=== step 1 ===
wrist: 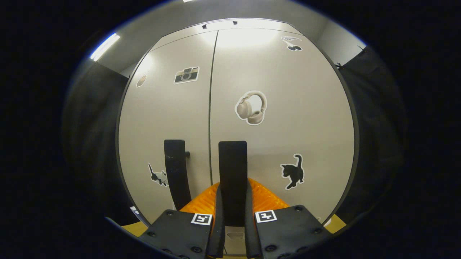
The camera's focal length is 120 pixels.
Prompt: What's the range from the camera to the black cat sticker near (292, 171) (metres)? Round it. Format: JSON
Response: {"answer_m": 0.13}

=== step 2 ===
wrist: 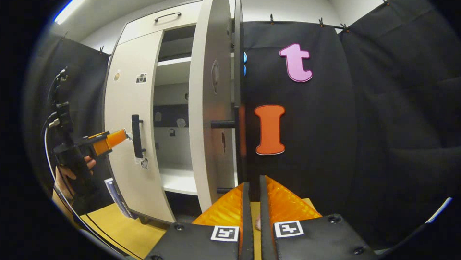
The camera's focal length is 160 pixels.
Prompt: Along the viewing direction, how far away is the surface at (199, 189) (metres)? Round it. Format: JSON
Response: {"answer_m": 0.15}

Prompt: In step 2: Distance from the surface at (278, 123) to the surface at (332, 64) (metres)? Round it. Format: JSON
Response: {"answer_m": 0.49}

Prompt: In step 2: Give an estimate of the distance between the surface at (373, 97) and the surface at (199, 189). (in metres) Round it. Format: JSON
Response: {"answer_m": 0.82}

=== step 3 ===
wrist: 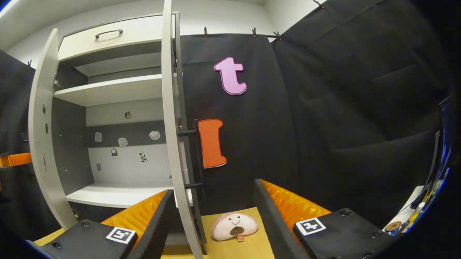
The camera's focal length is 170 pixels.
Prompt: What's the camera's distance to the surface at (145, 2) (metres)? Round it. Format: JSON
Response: {"answer_m": 1.13}

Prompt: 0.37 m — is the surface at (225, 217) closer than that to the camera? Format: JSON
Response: {"answer": false}

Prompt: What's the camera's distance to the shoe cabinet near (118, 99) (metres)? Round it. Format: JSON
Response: {"answer_m": 0.55}

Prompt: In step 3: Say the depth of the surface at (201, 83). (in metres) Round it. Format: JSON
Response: {"answer_m": 0.84}

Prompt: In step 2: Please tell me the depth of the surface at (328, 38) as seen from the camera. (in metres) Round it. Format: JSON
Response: {"answer_m": 0.61}

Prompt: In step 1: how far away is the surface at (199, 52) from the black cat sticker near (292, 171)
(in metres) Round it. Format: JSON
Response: {"answer_m": 0.29}

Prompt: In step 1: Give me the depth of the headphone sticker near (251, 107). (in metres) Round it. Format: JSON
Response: {"answer_m": 0.15}

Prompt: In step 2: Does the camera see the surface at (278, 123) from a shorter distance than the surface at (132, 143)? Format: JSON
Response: {"answer": false}

